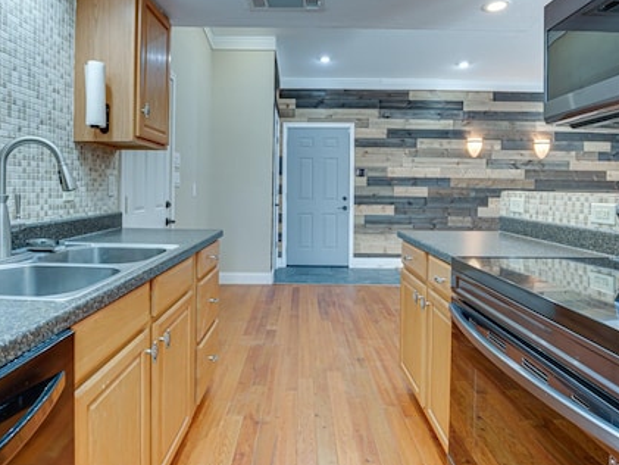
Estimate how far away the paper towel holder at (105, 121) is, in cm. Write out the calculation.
Edge pixels: (108, 103), (90, 127)
Actual size: about 14.8 cm
Size in the image = sqrt((108 - 90)^2 + (127 - 103)^2) = 30 px
Focal length: about 420 px
Distance = focal length * actual size / size in the image = 420 * 14.8 / 30 = 207.2 cm
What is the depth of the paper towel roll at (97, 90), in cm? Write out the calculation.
Edge pixels: (95, 60), (96, 127)
Actual size: about 31.0 cm
Size in the image = sqrt((96 - 95)^2 + (127 - 60)^2) = 67 px
Distance = focal length * actual size / size in the image = 420 * 31.0 / 67 = 194.3 cm
